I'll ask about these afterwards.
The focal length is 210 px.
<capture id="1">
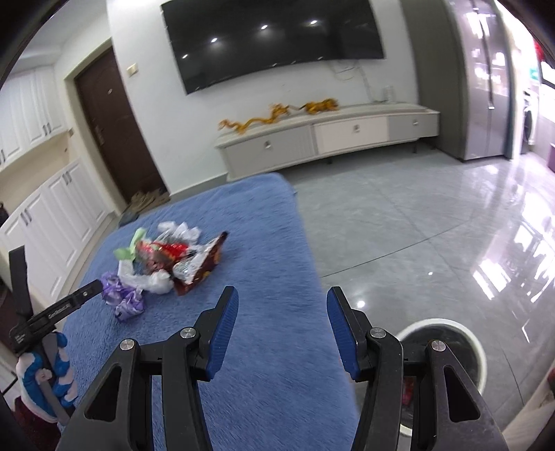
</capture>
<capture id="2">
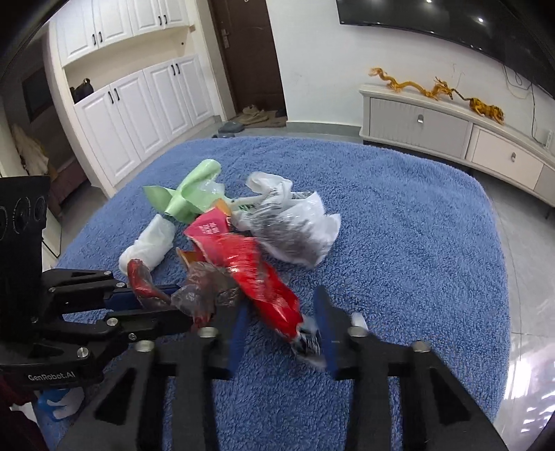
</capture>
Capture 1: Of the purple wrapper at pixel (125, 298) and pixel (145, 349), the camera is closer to pixel (145, 349).
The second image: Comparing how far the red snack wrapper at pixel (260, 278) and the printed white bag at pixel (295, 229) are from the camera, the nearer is the red snack wrapper.
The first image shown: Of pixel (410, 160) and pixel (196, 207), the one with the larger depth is pixel (410, 160).
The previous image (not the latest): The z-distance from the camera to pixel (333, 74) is 1.262 meters.
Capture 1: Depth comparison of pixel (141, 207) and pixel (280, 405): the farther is pixel (141, 207).
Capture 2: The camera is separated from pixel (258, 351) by 0.117 meters.
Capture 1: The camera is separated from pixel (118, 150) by 1.792 meters.
